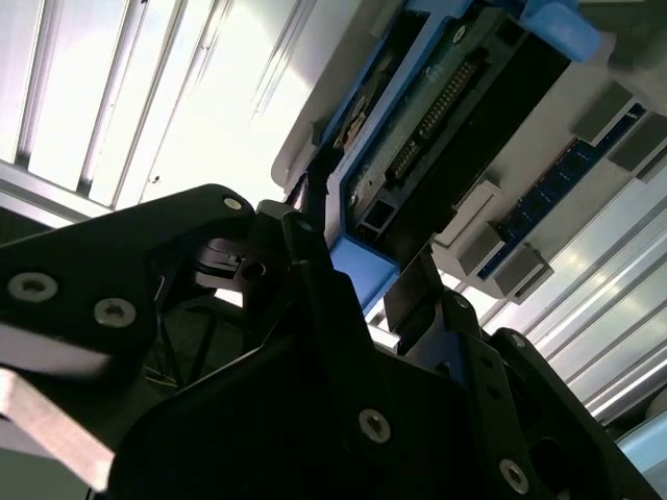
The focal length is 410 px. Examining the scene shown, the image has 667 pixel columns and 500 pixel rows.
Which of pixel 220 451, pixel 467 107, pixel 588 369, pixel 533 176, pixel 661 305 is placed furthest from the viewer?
pixel 588 369

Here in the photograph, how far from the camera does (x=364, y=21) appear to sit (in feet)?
0.73

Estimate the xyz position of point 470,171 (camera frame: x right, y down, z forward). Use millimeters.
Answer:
(37, -20, 110)

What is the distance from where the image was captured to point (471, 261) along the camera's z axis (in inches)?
11.23

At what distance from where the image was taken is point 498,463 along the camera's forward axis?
0.07 m

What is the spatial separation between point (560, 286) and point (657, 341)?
0.12 m

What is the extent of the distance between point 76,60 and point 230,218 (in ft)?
0.69

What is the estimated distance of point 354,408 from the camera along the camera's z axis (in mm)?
66

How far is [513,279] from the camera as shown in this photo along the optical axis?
0.962 ft

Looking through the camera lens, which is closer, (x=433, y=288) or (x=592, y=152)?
(x=433, y=288)

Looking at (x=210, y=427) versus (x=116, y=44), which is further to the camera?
(x=116, y=44)

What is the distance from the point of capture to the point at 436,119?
0.347ft

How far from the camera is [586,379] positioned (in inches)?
15.25

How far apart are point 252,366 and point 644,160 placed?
0.27m

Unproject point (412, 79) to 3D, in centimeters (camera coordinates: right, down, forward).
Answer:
(2.5, -5.2, 12.7)

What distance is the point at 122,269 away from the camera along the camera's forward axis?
0.07 metres

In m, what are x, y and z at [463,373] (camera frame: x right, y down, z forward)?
(0.029, 0.028, 0.092)

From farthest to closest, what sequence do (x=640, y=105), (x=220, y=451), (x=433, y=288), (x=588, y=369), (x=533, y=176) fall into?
(x=588, y=369), (x=533, y=176), (x=640, y=105), (x=433, y=288), (x=220, y=451)

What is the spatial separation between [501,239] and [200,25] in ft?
0.73

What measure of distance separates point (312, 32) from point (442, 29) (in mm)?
131

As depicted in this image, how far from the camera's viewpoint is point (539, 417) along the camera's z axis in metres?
0.10

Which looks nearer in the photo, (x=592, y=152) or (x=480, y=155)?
(x=480, y=155)

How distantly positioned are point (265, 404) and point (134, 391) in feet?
0.07
